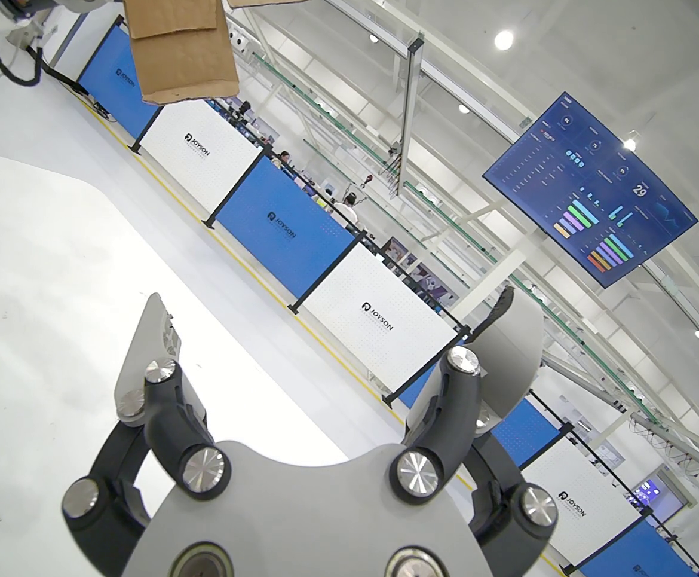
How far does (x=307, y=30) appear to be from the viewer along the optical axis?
14.711 feet

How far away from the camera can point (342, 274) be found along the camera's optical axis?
298.7 centimetres

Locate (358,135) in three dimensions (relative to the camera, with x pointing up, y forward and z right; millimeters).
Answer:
(2636, 4825, 101)

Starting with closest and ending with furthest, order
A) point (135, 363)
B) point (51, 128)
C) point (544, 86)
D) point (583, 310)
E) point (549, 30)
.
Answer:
1. point (135, 363)
2. point (51, 128)
3. point (549, 30)
4. point (544, 86)
5. point (583, 310)

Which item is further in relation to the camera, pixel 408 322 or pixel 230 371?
pixel 408 322

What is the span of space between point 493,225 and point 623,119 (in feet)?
6.748

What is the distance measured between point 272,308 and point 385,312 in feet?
3.713

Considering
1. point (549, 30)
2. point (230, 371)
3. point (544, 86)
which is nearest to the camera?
point (230, 371)

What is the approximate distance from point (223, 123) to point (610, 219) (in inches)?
153.53

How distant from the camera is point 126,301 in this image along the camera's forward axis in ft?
1.495

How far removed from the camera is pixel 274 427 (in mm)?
516

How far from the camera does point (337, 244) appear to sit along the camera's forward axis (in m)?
2.957

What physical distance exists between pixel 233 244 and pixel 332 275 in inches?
45.29

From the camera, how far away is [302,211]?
294.3 cm

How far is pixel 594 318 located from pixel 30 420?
6410mm

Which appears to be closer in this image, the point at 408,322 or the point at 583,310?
the point at 408,322

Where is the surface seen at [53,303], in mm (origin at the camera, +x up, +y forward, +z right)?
(-22, 347, -403)

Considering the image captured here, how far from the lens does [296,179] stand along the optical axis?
296.5 cm

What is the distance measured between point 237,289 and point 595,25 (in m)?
4.123

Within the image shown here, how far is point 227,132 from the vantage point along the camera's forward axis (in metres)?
2.860

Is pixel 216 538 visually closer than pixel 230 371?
Yes

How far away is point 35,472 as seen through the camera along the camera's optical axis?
22.1cm

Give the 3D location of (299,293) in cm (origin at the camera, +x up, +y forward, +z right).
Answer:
(-5.5, 306.6, -57.6)
